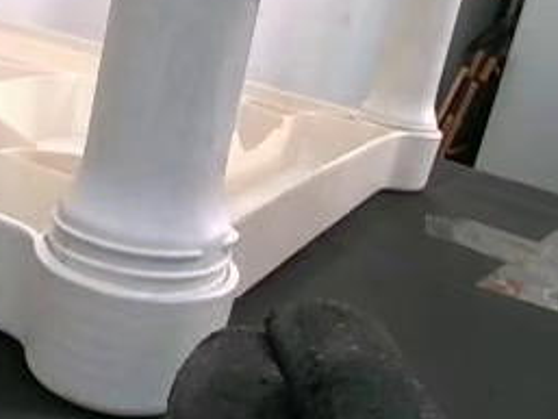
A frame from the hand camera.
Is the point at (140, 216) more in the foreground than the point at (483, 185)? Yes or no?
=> Yes.
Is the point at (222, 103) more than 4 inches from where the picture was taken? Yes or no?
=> Yes.
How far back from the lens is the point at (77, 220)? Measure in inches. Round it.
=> It's about 10 inches away.
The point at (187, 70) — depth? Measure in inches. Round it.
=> Roughly 9 inches from the viewpoint.
